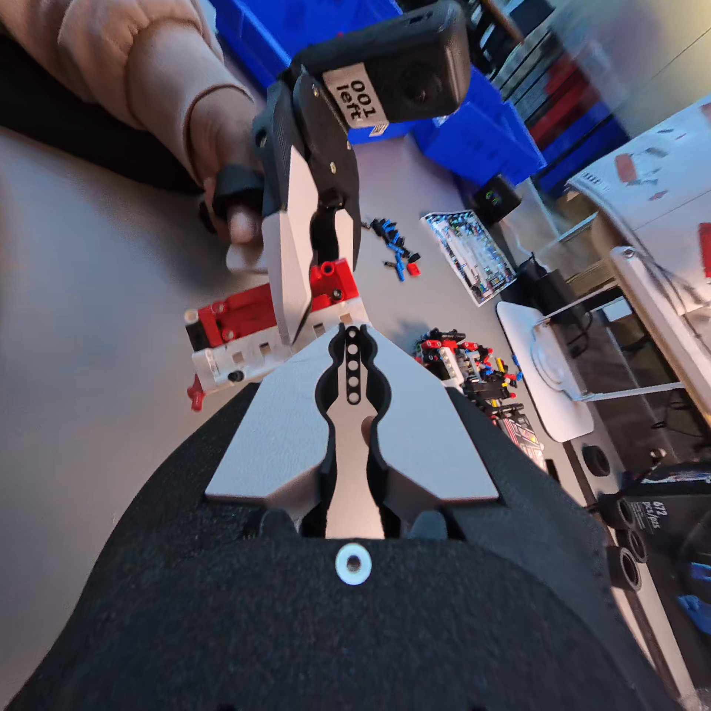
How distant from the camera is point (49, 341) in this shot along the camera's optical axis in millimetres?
167

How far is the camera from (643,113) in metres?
3.102

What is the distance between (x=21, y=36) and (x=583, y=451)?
695 mm

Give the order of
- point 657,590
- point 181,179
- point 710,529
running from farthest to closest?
1. point 657,590
2. point 710,529
3. point 181,179

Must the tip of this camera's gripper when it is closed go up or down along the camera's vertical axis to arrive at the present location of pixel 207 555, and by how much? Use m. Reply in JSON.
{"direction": "down", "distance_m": 0.048}

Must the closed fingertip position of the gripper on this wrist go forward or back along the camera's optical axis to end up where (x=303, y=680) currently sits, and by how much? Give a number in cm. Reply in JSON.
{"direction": "back", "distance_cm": 11.4}

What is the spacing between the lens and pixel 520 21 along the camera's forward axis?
2774 millimetres

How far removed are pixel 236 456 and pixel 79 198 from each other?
0.813 ft

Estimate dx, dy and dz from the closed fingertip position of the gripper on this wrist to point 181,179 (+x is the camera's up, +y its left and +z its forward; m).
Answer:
(0.130, 0.143, 0.093)

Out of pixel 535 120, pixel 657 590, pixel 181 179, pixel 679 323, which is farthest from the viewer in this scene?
pixel 535 120

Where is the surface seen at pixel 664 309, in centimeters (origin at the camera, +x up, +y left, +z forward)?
(5.1, -34.2, 33.0)

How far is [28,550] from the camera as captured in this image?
13.5 centimetres

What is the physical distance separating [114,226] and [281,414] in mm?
224

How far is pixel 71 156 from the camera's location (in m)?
0.213

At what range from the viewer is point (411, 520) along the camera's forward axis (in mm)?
72

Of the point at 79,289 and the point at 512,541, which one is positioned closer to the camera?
the point at 512,541

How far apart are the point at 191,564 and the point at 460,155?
27.87 inches

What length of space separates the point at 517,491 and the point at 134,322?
227 millimetres

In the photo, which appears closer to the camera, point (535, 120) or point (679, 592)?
point (679, 592)

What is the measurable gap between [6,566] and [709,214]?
0.598 metres

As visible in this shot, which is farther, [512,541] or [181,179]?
[181,179]

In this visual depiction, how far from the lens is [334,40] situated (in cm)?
17.5

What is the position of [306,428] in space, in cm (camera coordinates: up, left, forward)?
(-2.0, 1.3, 8.0)

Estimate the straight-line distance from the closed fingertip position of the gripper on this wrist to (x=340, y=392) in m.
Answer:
0.116

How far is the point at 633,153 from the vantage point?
375 mm

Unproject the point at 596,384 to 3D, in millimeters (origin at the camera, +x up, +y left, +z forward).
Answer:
(-240, -1961, 2428)

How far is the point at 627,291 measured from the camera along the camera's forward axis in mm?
365
